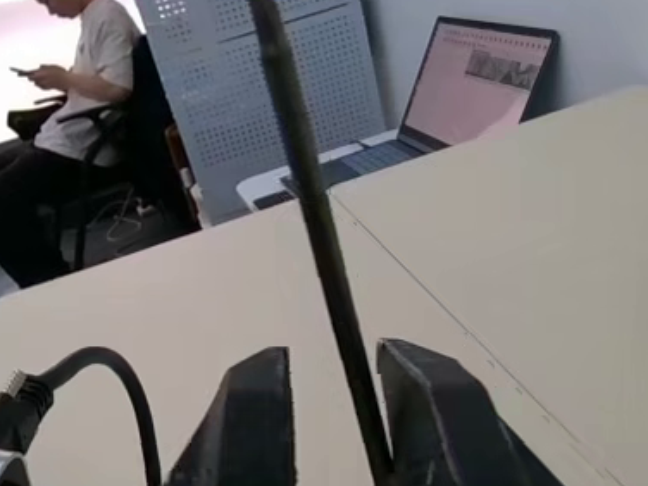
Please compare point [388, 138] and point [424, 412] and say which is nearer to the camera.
Point [424, 412] sits closer.
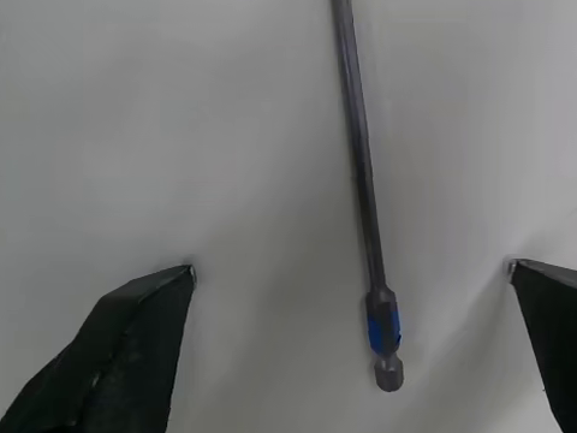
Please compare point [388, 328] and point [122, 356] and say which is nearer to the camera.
Point [122, 356] sits closer.
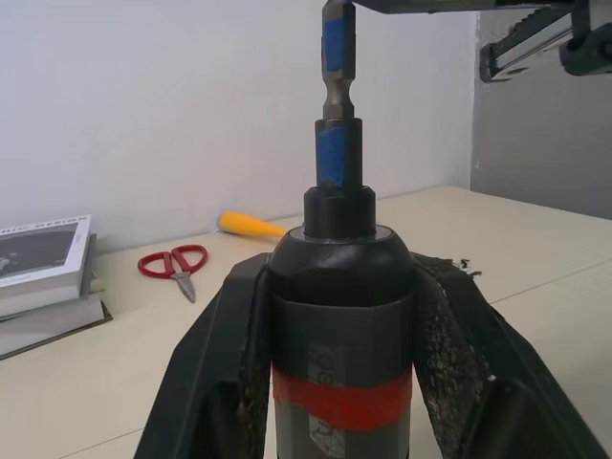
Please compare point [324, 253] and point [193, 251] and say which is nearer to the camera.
Point [324, 253] sits closer.
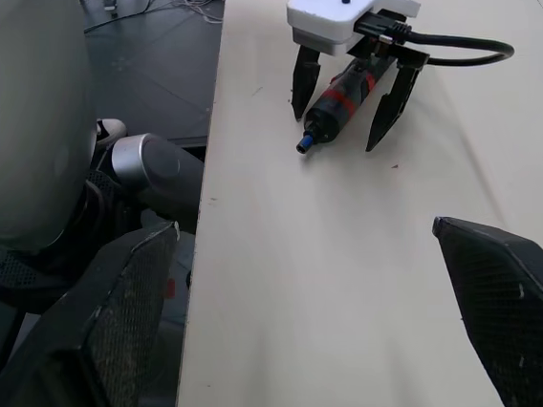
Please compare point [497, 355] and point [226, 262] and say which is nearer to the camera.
Point [497, 355] sits closer.
